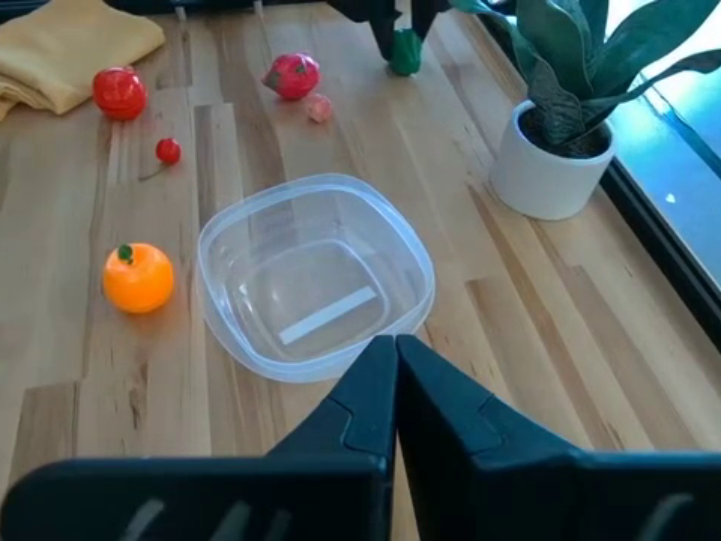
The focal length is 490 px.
With respect to the orange seen at (138,269), is the white pot seen at (546,182) on the right or the left as seen in the photo? -> right
In the image, is the orange seen at (138,269) down or up with respect to the white pot seen at (546,182)? -> down
